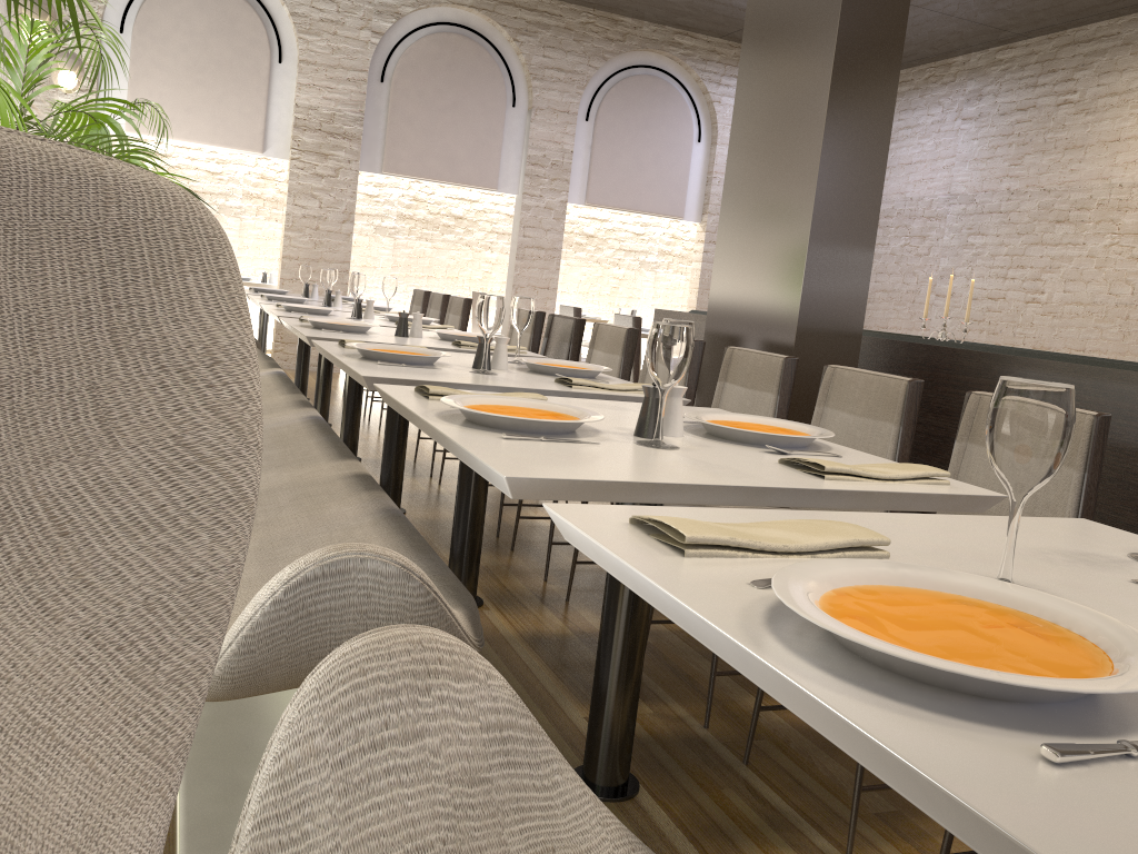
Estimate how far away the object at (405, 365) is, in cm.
281.7
